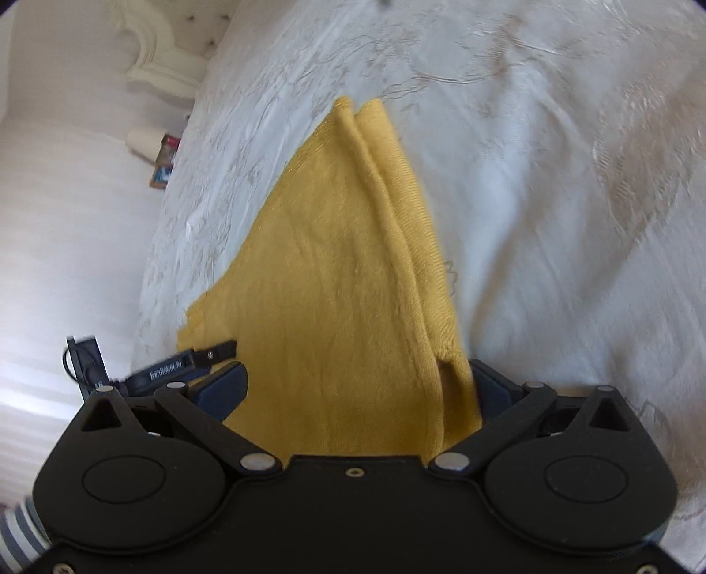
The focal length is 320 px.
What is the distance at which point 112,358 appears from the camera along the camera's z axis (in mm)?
1202

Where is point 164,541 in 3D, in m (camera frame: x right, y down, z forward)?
(-0.029, 0.038, 0.032)

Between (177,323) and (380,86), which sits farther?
(177,323)

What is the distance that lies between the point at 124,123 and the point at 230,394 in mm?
2121

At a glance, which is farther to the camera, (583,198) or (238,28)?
(238,28)

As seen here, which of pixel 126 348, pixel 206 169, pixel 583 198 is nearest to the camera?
pixel 583 198

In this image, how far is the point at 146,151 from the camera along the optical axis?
1.448 m

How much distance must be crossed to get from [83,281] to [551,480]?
1.786 m

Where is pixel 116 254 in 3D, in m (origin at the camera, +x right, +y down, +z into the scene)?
(-1.243, -0.176, 1.367)

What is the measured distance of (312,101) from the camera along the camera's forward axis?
0.237 metres

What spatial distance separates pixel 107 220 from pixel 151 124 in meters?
0.614

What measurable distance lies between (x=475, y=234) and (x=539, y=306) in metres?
0.034

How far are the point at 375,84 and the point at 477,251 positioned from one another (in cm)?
13.2

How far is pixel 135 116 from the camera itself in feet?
4.566

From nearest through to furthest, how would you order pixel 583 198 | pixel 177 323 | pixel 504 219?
pixel 583 198 → pixel 504 219 → pixel 177 323

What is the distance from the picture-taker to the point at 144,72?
3.646 ft

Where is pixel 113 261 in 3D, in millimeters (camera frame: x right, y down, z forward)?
(-1244, -138, 1344)

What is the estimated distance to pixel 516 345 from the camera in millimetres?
89

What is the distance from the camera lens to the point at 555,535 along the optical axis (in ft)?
0.106

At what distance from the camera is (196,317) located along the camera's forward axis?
1.206 feet

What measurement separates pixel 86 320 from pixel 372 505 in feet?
5.551

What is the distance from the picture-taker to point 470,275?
0.106 m
